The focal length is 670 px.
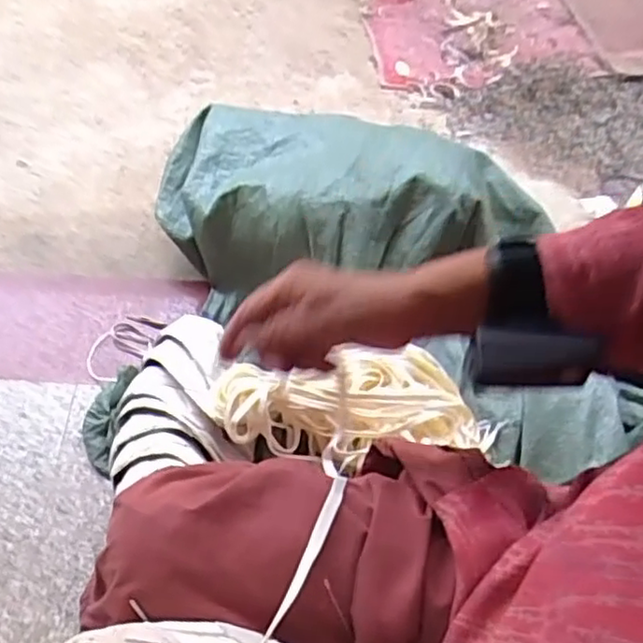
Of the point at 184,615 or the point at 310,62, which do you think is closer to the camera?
the point at 184,615

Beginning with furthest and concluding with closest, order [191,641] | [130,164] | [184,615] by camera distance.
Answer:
[130,164] → [184,615] → [191,641]

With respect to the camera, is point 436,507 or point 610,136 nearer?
point 436,507

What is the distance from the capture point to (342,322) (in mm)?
442

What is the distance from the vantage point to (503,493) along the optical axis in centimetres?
43.7

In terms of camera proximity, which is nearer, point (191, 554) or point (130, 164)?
point (191, 554)

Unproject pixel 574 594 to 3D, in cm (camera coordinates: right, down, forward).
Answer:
(9.7, 10.8, 26.8)

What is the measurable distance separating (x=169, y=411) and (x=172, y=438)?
0.037 meters

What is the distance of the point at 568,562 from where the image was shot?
10.93 inches

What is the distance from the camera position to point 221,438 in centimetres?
78.2

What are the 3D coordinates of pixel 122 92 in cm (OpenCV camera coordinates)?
(-47.6, -53.0, 161.1)

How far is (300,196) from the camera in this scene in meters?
0.906

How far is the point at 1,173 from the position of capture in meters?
1.340

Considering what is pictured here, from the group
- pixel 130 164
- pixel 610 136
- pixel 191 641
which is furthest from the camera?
pixel 610 136

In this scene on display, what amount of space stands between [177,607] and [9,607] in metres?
0.492

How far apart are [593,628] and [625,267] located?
225 mm

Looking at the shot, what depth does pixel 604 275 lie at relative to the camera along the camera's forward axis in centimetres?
41.9

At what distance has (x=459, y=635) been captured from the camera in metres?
0.374

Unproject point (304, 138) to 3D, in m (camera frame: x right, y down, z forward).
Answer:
(-0.035, -0.257, 1.032)

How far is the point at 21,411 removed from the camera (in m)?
0.925

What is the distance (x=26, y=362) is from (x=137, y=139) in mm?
664

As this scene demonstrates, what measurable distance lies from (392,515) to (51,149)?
1.264 meters

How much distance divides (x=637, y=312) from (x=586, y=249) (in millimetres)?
46
